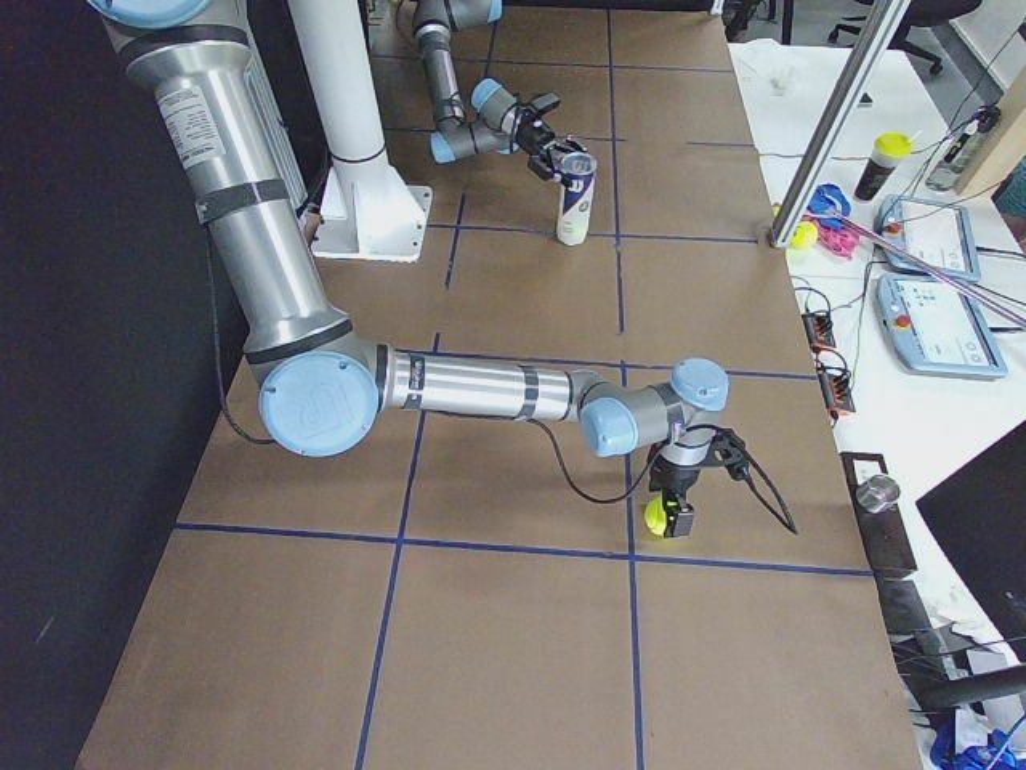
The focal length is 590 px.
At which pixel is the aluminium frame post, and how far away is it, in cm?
(877, 26), 102.1 cm
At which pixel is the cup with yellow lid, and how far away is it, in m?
(888, 148), 1.564 m
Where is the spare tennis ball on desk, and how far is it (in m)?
(803, 235), 1.544 m
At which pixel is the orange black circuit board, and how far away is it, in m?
(818, 324), 1.380 m
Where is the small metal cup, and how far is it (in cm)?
(879, 493), 108.4 cm
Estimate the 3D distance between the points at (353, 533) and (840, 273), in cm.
134.6
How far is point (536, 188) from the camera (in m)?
1.57
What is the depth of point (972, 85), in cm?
346.4
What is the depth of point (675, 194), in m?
1.56
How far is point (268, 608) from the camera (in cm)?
95.8
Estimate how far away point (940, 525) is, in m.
0.97
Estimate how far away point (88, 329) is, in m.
0.90
